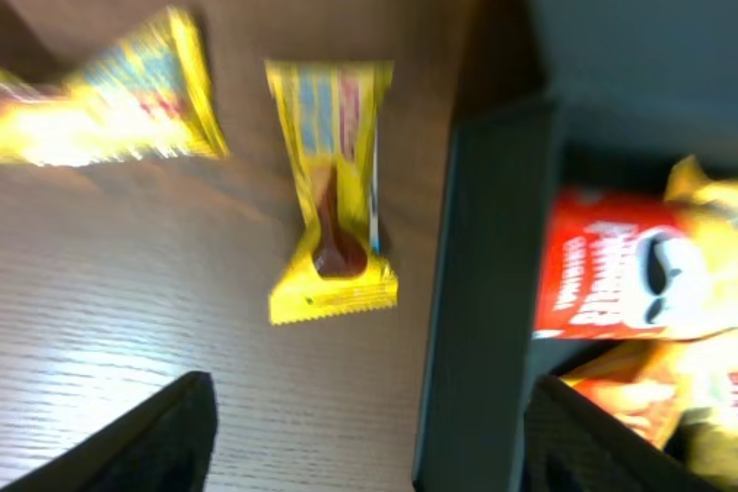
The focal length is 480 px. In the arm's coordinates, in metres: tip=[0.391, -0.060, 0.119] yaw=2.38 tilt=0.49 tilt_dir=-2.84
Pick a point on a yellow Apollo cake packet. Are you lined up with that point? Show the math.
Yellow Apollo cake packet: pixel (340, 279)
Going straight down, the gripper lands at: (302, 305)
Offset right in the picture ≈ 0.015 m
Offset up in the picture ≈ 0.010 m
Picture right, in the arm's axes = (cos(yaw), sin(yaw)) = (cos(2.38), sin(2.38)) = (-0.724, 0.690)
Picture up, in the arm's axes = (-sin(yaw), cos(yaw)) = (-0.690, -0.724)
Move = offset right × picture right + offset up × picture up = 0.015 × (-0.724, 0.690) + 0.010 × (-0.690, -0.724) = (-0.018, 0.003) m
Goal = tip + move = (0.391, -0.060) + (-0.018, 0.003) = (0.373, -0.057) m
Distance to move = √((-0.018)² + 0.003²) = 0.018 m
Lined up (within 0.02 m)? 0.018 < 0.02, so yes
